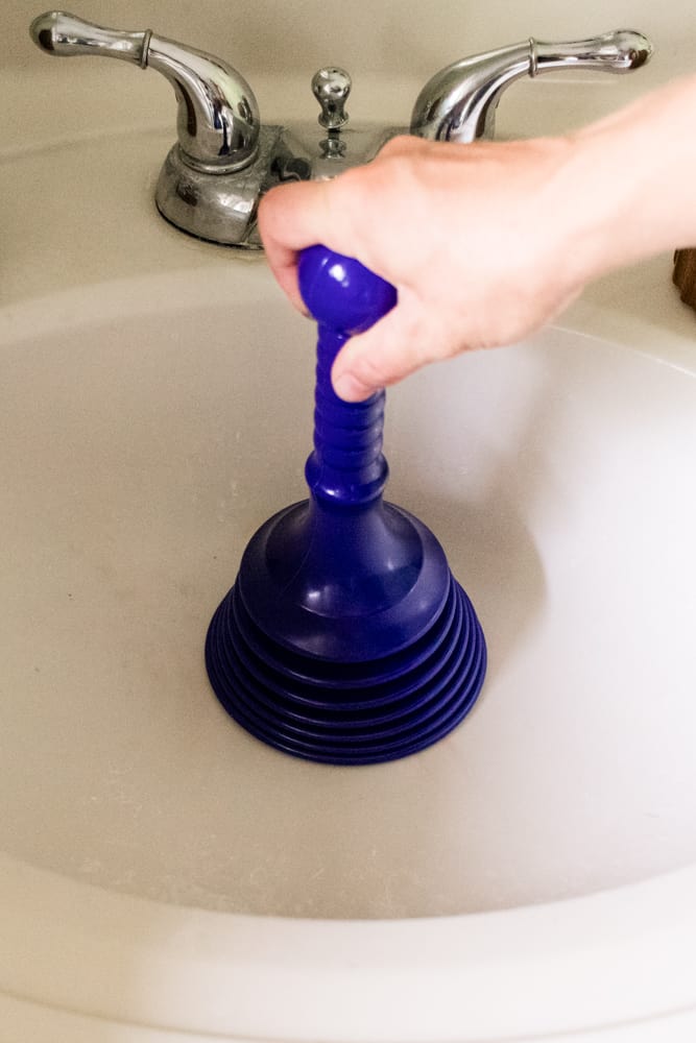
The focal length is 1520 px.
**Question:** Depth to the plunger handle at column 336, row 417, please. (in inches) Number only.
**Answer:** 28.4

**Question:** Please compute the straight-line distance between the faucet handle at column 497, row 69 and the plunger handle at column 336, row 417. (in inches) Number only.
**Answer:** 8.9

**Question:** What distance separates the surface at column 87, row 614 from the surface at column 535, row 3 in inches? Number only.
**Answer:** 17.7

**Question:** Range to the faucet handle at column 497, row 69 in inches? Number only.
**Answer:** 31.7

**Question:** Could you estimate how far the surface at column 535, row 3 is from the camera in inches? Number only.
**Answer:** 35.8

